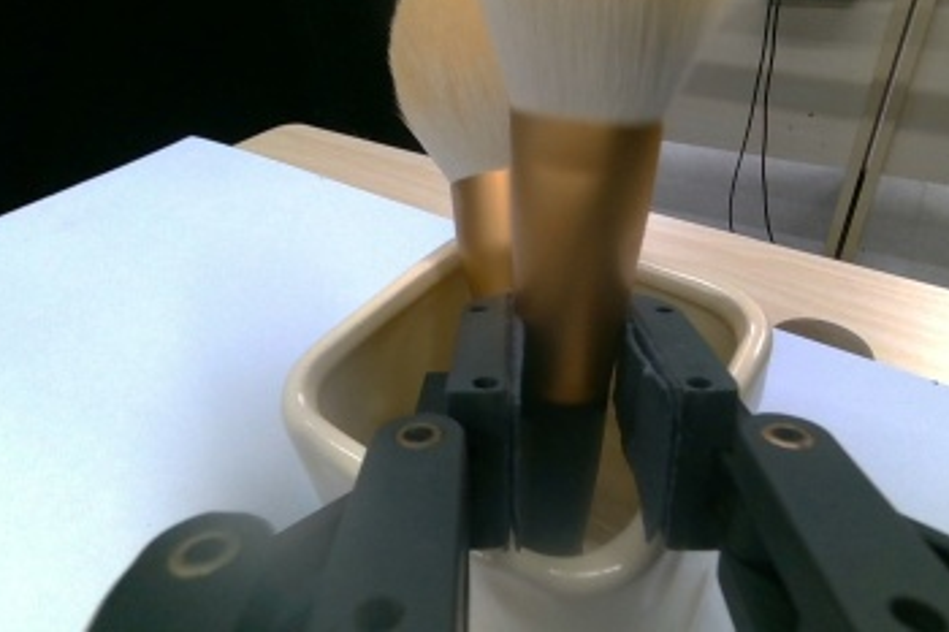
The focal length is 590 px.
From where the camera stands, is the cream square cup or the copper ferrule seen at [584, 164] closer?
copper ferrule
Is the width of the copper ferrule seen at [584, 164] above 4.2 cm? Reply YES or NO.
NO
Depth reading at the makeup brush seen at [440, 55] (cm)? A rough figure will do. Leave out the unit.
12
